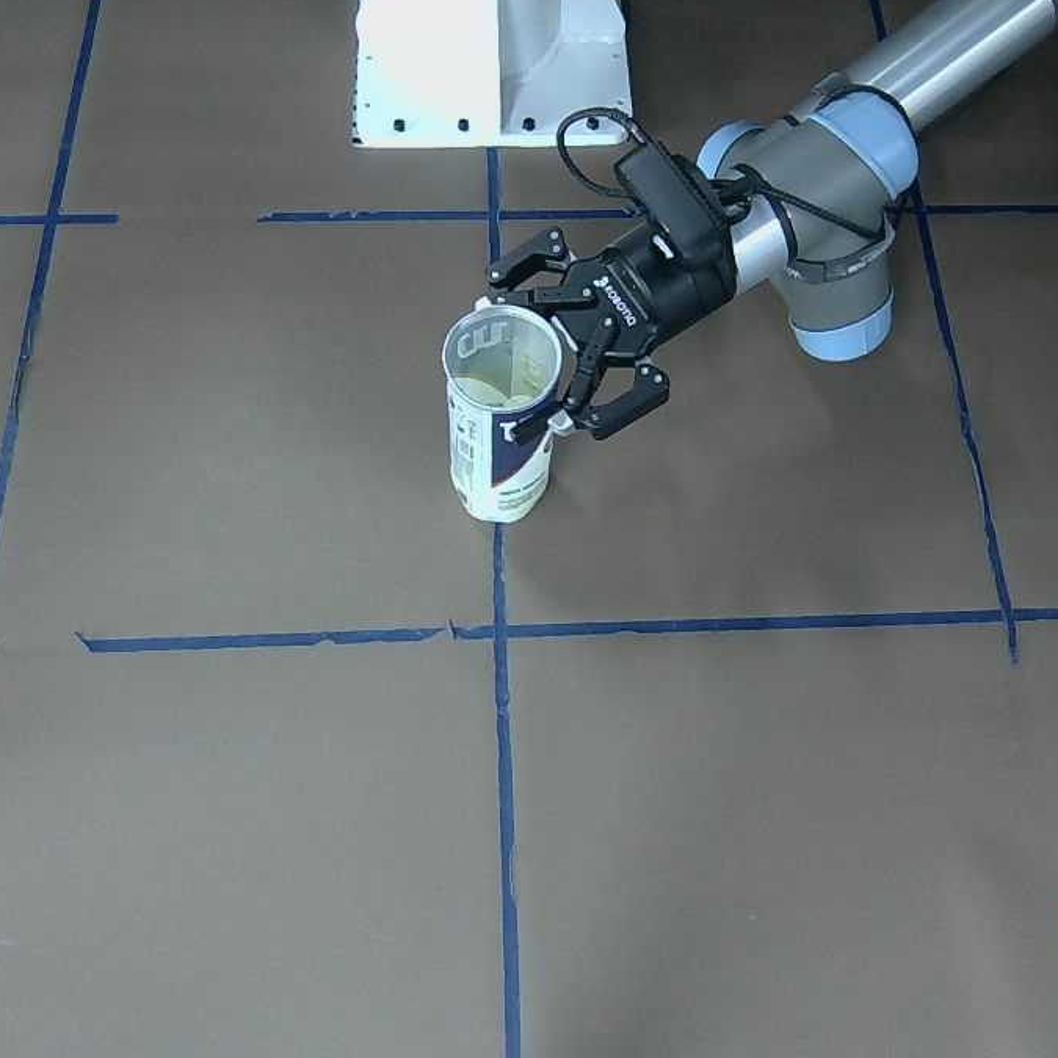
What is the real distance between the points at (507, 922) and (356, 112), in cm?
72.8
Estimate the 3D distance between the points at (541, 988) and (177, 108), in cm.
83.4
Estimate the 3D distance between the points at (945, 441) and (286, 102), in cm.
68.4
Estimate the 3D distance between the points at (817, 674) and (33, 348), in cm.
69.9
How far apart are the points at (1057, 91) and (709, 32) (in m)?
0.35
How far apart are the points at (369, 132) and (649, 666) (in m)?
0.57
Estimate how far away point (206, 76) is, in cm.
104.9
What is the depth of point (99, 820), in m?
0.76
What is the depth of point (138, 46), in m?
1.06
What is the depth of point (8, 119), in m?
1.01
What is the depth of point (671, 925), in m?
0.75
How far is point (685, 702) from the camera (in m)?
0.82
